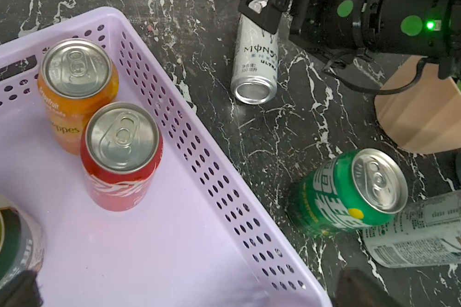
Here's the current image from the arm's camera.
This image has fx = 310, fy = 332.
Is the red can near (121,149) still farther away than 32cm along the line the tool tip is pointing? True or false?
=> false
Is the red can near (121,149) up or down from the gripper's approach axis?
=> down
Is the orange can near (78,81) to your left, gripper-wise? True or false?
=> true
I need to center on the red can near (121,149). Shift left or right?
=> left
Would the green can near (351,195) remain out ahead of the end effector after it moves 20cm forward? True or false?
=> false
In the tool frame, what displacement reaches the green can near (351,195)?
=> right by 13.7cm, then down by 9.3cm, then forward by 14.4cm
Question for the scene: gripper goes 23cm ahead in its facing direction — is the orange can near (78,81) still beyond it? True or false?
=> false
